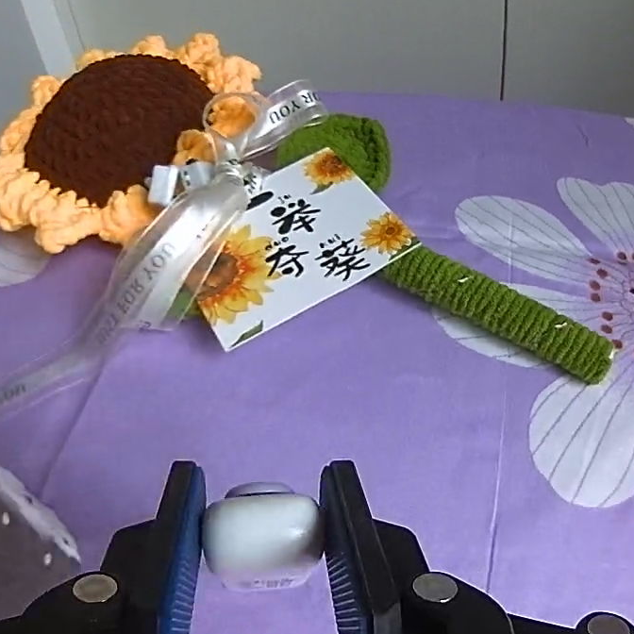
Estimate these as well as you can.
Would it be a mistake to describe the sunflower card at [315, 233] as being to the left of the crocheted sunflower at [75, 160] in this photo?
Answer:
Yes
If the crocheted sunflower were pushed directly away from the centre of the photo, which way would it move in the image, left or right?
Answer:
Left
